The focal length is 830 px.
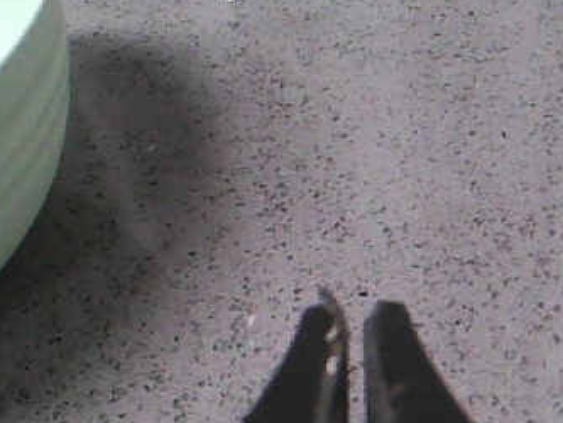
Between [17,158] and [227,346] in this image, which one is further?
[227,346]

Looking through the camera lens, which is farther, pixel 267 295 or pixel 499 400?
pixel 267 295

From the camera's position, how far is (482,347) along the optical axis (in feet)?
0.780

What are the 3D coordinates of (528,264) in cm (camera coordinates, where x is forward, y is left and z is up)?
(25.5, -7.7, -1.7)

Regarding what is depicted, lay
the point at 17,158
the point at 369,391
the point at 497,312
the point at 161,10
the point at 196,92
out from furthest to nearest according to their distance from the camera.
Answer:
the point at 161,10, the point at 196,92, the point at 497,312, the point at 17,158, the point at 369,391

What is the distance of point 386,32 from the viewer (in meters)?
0.347

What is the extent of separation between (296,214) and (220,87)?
0.266 feet

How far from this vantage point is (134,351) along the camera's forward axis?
256mm

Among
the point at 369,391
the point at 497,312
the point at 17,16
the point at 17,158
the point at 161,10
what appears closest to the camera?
the point at 369,391

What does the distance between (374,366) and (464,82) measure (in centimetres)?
24.1

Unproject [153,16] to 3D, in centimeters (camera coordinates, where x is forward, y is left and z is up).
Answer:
(38.1, 5.9, 9.0)

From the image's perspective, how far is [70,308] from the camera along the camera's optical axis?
0.270 meters

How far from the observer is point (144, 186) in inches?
11.95

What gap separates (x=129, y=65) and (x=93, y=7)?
0.179 feet

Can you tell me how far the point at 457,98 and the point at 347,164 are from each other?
5.3 cm

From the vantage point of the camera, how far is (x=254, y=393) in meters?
0.240

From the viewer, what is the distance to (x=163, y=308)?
0.264 m

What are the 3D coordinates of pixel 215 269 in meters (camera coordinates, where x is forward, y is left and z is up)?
(0.272, 0.021, -0.019)

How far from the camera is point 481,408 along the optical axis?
8.88 inches

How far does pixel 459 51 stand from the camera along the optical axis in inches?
13.04

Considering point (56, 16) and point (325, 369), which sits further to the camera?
point (56, 16)

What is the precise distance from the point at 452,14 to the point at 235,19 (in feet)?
0.318

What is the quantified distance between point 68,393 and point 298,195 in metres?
0.096
